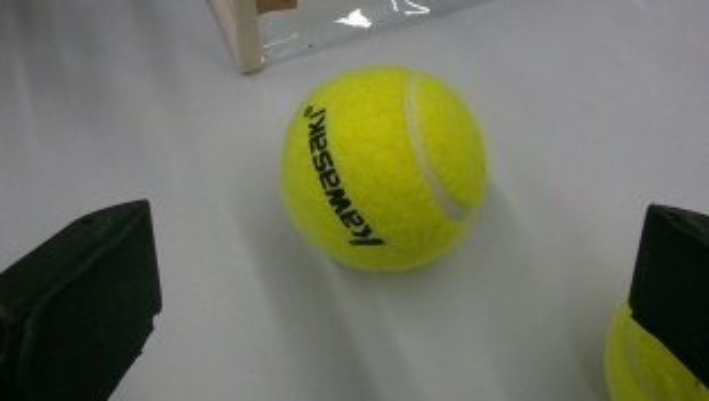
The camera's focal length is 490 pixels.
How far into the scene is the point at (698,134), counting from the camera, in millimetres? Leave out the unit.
210
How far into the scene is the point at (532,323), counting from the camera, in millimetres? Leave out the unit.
175
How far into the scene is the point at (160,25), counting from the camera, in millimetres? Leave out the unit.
240
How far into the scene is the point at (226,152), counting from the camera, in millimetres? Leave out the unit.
207
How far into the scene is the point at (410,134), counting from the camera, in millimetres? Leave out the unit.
133
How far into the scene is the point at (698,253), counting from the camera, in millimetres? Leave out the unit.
78
